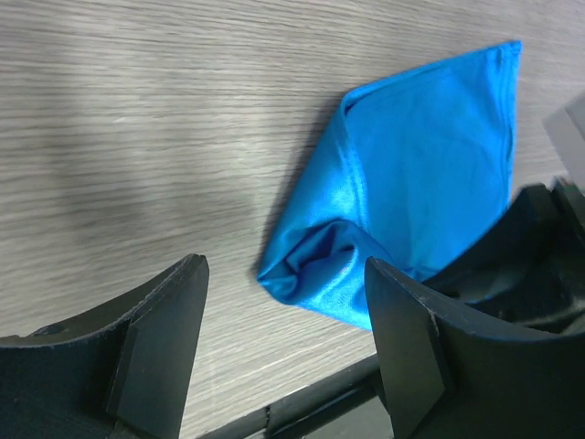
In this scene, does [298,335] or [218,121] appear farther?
[298,335]

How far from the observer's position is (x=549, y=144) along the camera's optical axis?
33.4cm

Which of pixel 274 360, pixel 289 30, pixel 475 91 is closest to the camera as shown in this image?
pixel 289 30

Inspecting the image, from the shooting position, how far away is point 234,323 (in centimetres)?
19.2

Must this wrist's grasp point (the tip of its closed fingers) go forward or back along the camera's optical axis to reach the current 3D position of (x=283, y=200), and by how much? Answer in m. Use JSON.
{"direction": "forward", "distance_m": 0.039}

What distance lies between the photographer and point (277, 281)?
0.615 ft

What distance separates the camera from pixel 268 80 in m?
0.167

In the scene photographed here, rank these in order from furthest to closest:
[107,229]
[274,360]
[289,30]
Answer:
[274,360], [289,30], [107,229]

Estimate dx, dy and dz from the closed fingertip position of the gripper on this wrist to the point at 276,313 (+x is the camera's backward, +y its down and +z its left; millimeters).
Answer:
(-57, 34, 6)

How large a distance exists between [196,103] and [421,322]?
0.404 ft

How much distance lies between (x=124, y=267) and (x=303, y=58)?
5.02 inches

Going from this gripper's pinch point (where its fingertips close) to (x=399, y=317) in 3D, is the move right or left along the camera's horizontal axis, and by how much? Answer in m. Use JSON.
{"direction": "right", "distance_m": 0.033}

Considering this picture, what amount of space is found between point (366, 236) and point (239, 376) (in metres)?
0.107

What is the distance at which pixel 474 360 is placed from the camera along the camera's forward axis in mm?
61

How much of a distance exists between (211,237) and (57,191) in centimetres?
6.5

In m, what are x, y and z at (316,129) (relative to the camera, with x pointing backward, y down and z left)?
(-0.189, -0.048, -0.012)

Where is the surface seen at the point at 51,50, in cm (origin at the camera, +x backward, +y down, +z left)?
(-12.2, -5.8, 8.3)

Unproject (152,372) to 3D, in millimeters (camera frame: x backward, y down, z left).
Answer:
(-88, 37, 35)

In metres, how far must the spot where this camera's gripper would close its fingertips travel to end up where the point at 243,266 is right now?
0.043

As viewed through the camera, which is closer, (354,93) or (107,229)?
(107,229)

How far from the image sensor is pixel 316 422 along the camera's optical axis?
260 mm

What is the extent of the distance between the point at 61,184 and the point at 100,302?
2.03 inches

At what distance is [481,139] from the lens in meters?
0.269

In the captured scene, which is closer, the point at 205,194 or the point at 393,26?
the point at 205,194

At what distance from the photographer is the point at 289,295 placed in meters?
0.186

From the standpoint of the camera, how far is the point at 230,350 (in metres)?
0.195

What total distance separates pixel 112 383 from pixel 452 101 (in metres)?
0.250
